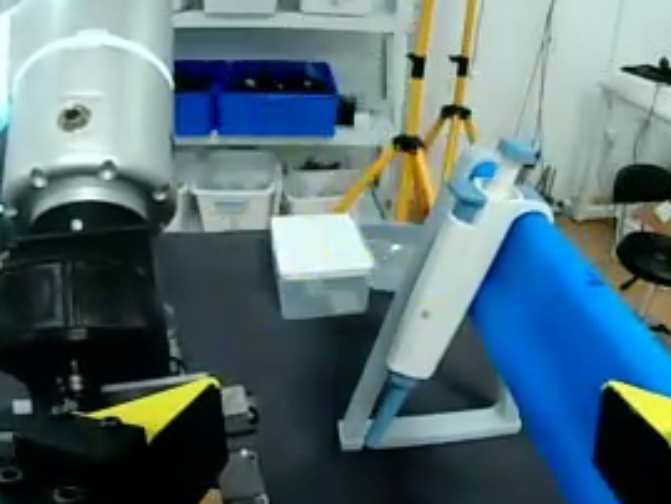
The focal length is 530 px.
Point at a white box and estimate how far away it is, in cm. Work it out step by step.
Location: (318, 250)
Edges: (275, 266), (372, 266)
Apparent size = 372 - 275 = 97 px
Physical size ~ 10.7 cm
Distance = focal length * physical size / apparent size = 530 * 10.7 / 97 = 58.5 cm
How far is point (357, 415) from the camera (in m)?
0.413
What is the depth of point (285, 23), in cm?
164.4
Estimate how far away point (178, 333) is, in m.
0.522
